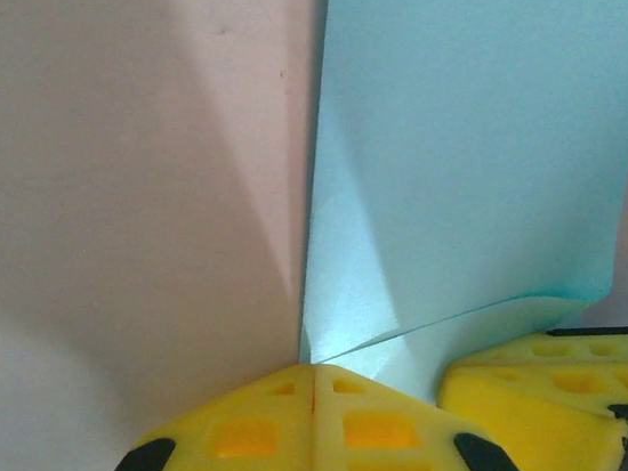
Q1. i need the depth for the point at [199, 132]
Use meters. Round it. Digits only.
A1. 0.07

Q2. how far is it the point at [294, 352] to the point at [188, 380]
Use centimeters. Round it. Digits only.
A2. 2

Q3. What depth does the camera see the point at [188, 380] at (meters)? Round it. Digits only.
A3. 0.08

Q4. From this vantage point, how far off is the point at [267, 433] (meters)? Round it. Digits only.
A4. 0.07

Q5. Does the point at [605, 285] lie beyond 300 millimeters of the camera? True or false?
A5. False.

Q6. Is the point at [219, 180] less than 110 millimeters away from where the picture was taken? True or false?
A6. True.

